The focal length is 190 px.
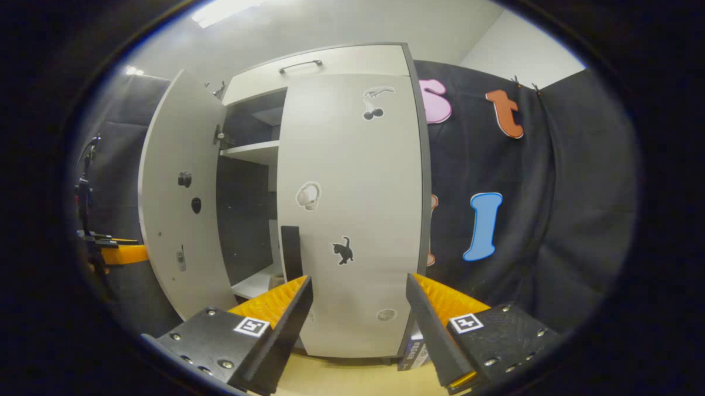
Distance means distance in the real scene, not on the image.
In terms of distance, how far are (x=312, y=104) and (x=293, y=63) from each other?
20.5 cm

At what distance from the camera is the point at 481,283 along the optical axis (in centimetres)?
59.7

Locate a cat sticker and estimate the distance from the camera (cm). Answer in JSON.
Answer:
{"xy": [342, 250], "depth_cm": 30.9}

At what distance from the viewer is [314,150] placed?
1.011ft

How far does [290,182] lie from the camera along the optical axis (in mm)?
313

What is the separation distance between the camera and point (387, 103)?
0.985 feet

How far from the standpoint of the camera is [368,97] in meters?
0.300

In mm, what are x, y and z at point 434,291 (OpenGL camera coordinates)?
(58, -75, -109)

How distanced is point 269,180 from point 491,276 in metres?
1.032

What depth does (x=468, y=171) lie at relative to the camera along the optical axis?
0.566 meters

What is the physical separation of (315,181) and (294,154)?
0.070m

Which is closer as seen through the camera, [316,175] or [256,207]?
[316,175]

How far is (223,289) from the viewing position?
364mm

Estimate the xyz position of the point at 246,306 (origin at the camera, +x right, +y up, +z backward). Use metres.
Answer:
(-0.068, -0.078, -0.086)

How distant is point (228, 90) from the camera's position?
0.371 metres

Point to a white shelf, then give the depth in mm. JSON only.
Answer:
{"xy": [253, 151], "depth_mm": 408}

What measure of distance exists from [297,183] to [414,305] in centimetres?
27.0

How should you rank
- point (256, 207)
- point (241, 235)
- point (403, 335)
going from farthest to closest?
point (256, 207) > point (241, 235) > point (403, 335)

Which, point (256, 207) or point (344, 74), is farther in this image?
point (256, 207)
